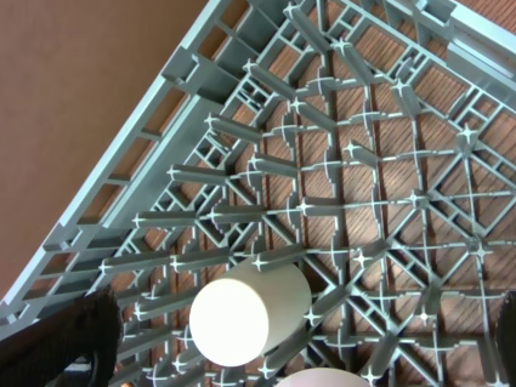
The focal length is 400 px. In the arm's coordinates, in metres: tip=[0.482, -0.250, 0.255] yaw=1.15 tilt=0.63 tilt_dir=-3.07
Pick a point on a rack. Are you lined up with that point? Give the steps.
Rack: pixel (408, 194)
Spot straight below the gripper: (405, 242)
Gap right in the image ≈ 0.003 m
Gap up in the image ≈ 0.040 m
Image right, in the arm's axes = (cos(yaw), sin(yaw)) = (cos(1.15), sin(1.15)) = (0.408, 0.913)
Image up, in the arm's axes = (-sin(yaw), cos(yaw)) = (-0.913, 0.408)
Move = gap right × image right + gap up × image up = 0.003 × (0.408, 0.913) + 0.040 × (-0.913, 0.408) = (-0.035, 0.019) m
Goal = tip + move = (0.482, -0.250) + (-0.035, 0.019) = (0.447, -0.231) m
Length of the move = √((-0.035)² + 0.019²) = 0.040 m
Lined up (within 0.02 m)? 0.040 ≥ 0.02, so no
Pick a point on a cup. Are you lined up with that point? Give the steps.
Cup: pixel (244, 314)
Spot straight below the gripper: (405, 242)
Gap right in the image ≈ -0.096 m
Gap up in the image ≈ -0.043 m
Image right, in the arm's axes = (cos(yaw), sin(yaw)) = (cos(1.15), sin(1.15)) = (0.408, 0.913)
Image up, in the arm's axes = (-sin(yaw), cos(yaw)) = (-0.913, 0.408)
Move = gap right × image right + gap up × image up = -0.096 × (0.408, 0.913) + (-0.043) × (-0.913, 0.408) = (0.000, -0.105) m
Goal = tip + move = (0.482, -0.250) + (0.000, -0.105) = (0.482, -0.355) m
Length of the move = √(0.000² + (-0.105)²) = 0.105 m
Lined up (within 0.02 m)? 0.105 ≥ 0.02, so no
